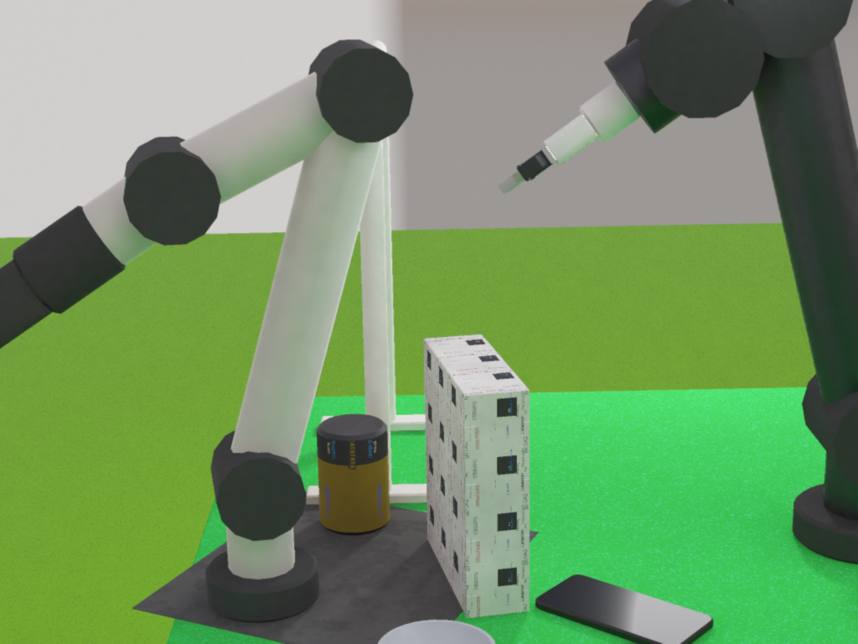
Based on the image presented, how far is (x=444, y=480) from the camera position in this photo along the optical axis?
4.610ft

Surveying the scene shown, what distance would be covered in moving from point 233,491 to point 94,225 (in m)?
0.27

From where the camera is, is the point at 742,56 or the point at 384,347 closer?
the point at 742,56

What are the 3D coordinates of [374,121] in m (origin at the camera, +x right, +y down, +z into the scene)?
(-0.047, -0.170, 1.250)

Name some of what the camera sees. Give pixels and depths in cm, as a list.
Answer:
- can [353,474]: 150.7 cm
- box [478,474]: 131.2 cm

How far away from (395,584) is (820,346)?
470 mm

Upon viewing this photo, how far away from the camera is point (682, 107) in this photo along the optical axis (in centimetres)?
132.0

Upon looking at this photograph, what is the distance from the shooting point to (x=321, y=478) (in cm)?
152.9

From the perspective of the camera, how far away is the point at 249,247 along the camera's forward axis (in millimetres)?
5647

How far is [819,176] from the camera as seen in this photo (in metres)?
1.36

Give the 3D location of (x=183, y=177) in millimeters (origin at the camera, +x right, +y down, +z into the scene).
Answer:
(-206, -121, 1233)

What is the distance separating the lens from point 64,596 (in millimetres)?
2829

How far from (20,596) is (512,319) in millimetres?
2149

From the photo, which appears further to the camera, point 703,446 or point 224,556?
point 703,446

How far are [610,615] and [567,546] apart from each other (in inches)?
6.68

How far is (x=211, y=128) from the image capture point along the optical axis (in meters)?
1.27

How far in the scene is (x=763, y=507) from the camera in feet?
5.19

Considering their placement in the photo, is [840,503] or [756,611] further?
[840,503]
